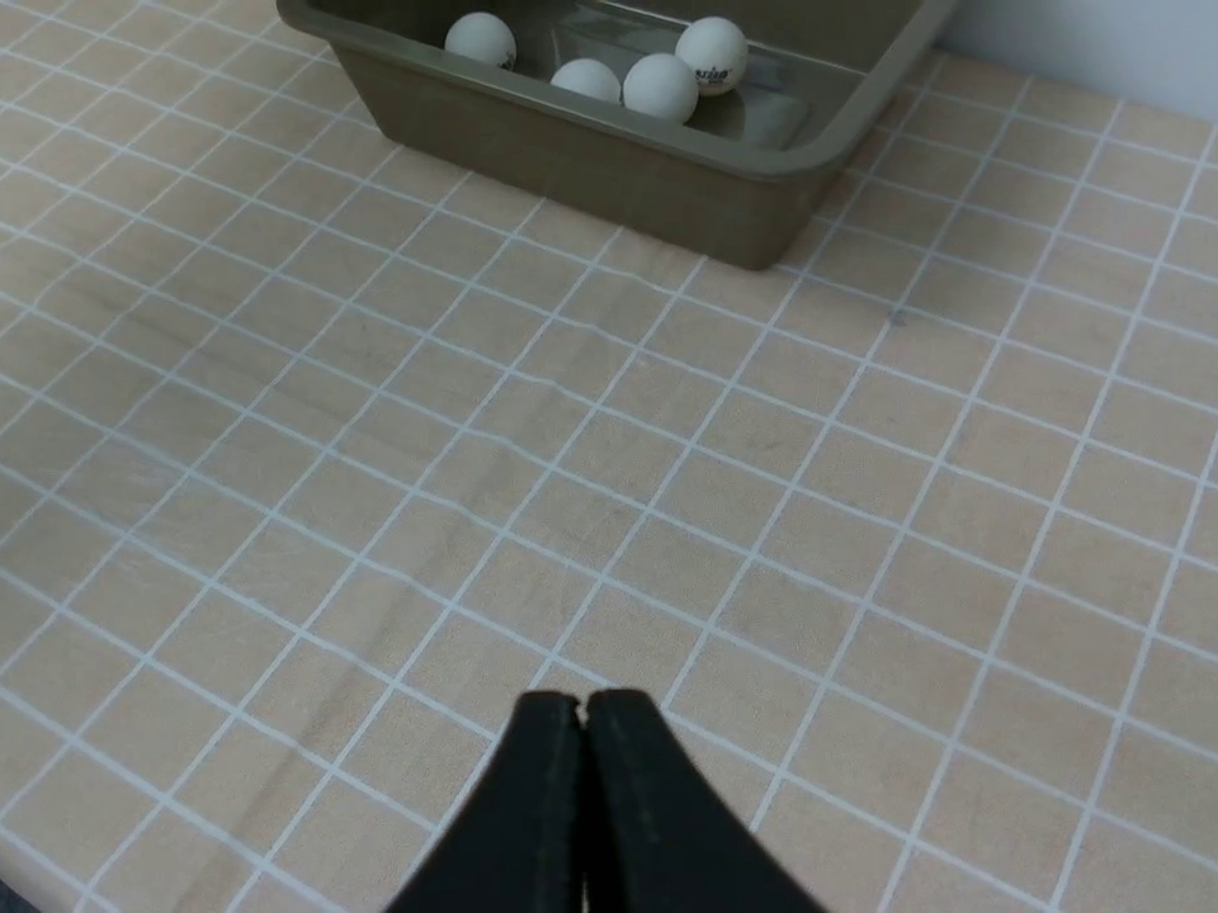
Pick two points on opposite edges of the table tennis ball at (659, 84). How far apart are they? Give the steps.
True span ~ 3.9 cm
Edge pixels: (627, 75), (697, 96)
Span in pixels = sqrt((697 - 627)**2 + (96 - 75)**2) = 73 px
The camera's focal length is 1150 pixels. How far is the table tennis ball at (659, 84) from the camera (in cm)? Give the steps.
Distance = focal length * true span / span in pixels = 1150 * 3.9 / 73 = 61.4 cm
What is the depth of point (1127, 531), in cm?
46.0
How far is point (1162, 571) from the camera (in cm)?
44.9
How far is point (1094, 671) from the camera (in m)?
0.43
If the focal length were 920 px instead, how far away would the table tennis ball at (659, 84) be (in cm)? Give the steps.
Distance = focal length * true span / span in pixels = 920 * 3.9 / 73 = 49.2 cm
